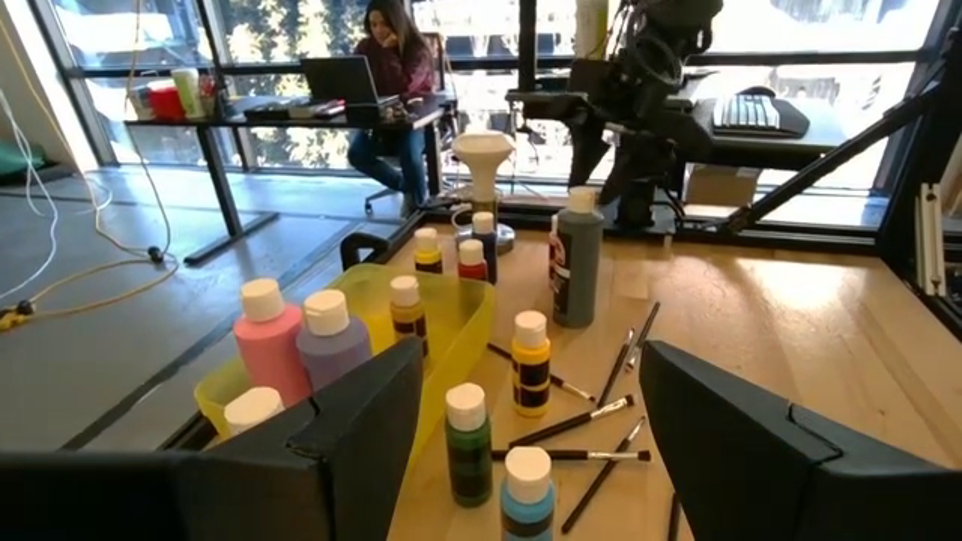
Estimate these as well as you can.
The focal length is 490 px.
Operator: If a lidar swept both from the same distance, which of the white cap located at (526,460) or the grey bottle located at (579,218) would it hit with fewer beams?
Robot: the white cap
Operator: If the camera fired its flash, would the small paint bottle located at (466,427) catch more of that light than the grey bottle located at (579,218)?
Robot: yes
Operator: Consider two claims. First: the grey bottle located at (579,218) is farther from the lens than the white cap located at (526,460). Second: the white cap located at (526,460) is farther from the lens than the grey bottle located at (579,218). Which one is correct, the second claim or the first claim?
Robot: the first claim
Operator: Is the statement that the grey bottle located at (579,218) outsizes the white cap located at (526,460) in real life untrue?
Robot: no
